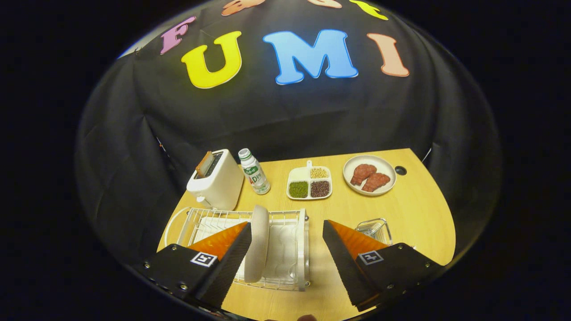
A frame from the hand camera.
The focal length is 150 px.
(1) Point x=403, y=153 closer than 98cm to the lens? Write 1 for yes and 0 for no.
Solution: 1
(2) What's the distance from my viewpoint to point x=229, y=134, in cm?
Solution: 63.3cm.
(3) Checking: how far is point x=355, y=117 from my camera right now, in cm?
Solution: 56.3cm.
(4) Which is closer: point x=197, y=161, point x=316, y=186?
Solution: Point x=316, y=186.
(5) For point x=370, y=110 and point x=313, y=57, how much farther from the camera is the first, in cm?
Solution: 13.9cm.
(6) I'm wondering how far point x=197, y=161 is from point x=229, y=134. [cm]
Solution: 30.9cm.
